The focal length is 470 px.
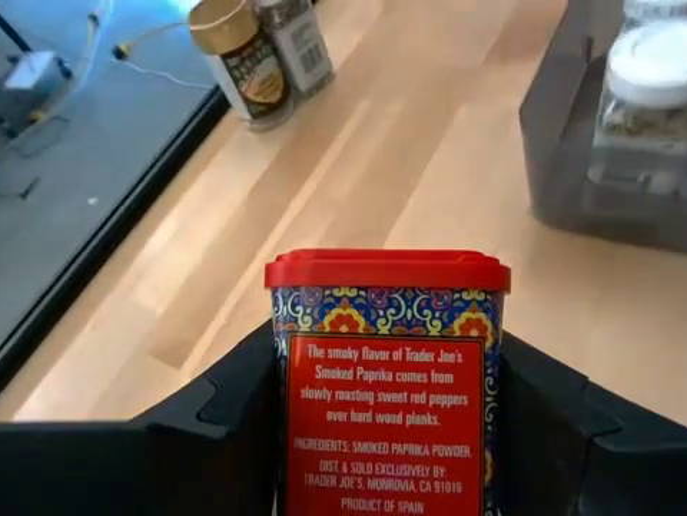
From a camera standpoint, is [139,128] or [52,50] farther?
[52,50]

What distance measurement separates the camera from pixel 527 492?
75mm

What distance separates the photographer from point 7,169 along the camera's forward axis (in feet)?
7.757

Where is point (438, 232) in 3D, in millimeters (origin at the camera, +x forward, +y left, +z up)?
(331, -66, 18)

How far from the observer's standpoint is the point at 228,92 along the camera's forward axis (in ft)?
1.372

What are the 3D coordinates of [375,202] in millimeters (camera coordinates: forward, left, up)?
(363, -24, 43)

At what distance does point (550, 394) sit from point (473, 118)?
0.351m

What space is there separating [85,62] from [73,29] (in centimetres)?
61.3

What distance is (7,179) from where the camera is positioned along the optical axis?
2.306 metres

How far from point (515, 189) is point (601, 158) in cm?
9.9

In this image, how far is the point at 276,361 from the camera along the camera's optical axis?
0.082m

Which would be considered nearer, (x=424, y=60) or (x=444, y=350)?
(x=444, y=350)

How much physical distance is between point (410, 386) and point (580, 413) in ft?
0.083

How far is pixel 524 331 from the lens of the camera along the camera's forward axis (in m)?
0.276

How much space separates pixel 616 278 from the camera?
0.913 ft

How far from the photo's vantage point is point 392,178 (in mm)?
373

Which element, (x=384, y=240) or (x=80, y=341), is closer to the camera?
(x=384, y=240)

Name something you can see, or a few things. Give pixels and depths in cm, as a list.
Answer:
- red paprika tin (387,380): 7.9 cm
